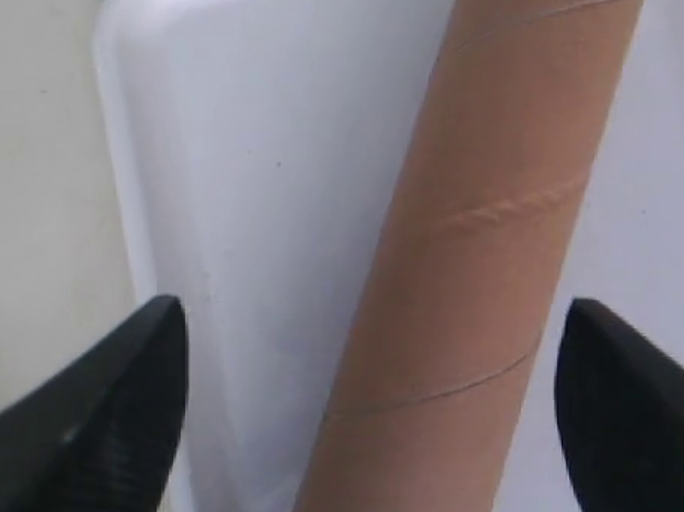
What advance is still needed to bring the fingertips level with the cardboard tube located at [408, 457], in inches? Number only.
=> 1.6
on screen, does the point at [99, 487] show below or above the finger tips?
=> below
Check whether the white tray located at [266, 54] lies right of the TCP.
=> no
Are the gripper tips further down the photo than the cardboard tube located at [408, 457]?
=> no
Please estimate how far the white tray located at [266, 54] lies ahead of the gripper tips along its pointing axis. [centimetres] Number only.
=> 13.3
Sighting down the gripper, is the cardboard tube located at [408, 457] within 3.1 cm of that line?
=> no
